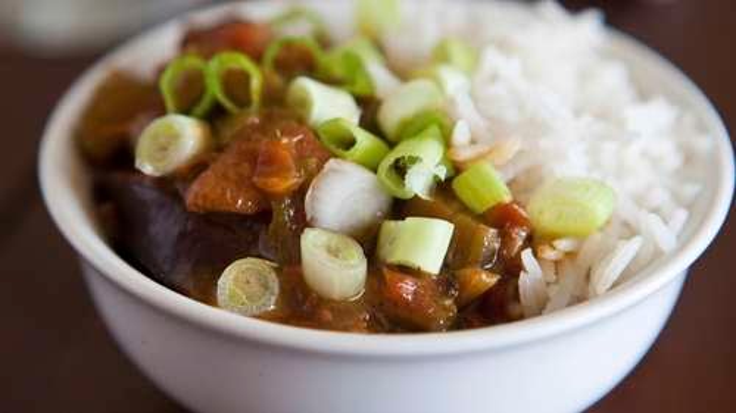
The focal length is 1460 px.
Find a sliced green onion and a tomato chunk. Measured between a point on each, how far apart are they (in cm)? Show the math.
Sliced green onion: pixel (571, 207), depth ≈ 28.0 cm
Tomato chunk: pixel (228, 38), depth ≈ 33.1 cm
Gap across the image ≈ 8.1 cm
Depth gap = 33.1 - 28.0 = 5.1 cm
Straight-line distance = √(gap across the image² + depth gap²) = √(8.1² + 5.1²) = 9.6 cm
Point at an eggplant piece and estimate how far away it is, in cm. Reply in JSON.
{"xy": [175, 232], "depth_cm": 29.0}
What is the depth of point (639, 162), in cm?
30.2
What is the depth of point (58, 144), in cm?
31.9
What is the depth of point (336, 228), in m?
0.279
